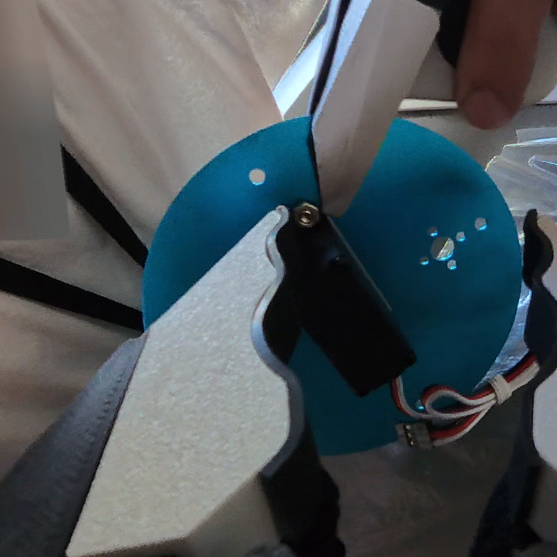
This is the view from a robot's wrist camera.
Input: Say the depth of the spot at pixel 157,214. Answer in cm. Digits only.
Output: 38.6
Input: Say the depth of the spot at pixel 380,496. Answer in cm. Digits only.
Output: 19.4
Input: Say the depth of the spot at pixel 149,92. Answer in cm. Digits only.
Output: 37.3
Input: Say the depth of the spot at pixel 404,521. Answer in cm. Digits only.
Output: 18.1
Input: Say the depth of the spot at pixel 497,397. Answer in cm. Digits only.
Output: 15.6
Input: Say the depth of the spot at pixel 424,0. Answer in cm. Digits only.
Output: 11.1
